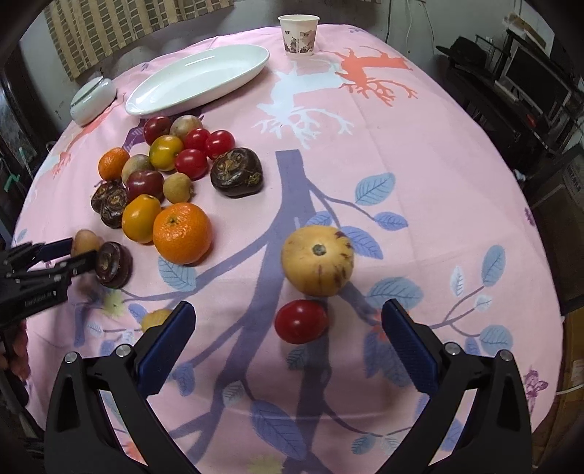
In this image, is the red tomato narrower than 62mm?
yes
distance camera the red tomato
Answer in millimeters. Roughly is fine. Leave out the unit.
122
